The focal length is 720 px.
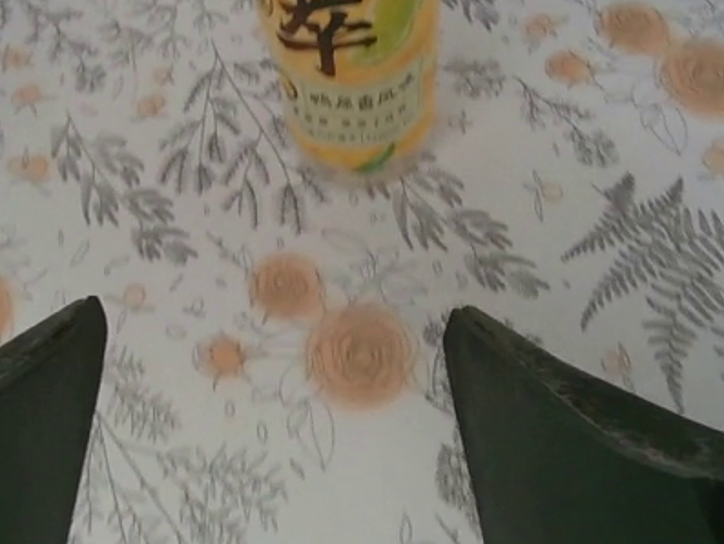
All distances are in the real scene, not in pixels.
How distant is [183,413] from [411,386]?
0.087m

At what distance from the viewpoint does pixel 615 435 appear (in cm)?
8.7

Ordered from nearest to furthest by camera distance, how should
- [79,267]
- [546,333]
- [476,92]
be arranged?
[546,333] < [79,267] < [476,92]

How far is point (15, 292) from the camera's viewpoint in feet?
0.982

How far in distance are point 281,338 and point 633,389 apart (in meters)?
0.129

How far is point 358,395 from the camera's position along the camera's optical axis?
0.896 ft

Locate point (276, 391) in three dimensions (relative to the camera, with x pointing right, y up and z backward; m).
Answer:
(-0.033, -0.045, -0.275)

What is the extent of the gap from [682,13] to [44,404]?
33.2 centimetres

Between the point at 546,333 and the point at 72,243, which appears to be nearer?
the point at 546,333

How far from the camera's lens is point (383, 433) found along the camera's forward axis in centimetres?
26.7

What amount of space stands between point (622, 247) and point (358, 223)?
0.104m

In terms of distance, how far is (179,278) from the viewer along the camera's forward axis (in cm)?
29.7

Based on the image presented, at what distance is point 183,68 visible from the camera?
34.5 cm

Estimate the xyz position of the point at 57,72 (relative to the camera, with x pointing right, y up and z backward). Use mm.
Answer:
(-157, 103, -351)

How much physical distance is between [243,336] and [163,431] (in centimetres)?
4.7

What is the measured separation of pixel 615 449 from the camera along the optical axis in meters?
0.083

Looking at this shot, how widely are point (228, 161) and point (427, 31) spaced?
118 mm

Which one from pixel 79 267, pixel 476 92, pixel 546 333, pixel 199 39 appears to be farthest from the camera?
pixel 199 39

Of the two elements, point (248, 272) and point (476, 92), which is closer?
point (248, 272)

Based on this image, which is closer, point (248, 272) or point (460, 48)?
point (248, 272)

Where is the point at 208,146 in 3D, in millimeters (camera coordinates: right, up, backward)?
(-71, 58, -324)

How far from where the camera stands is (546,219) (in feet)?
0.979

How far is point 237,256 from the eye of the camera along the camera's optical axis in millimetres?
300
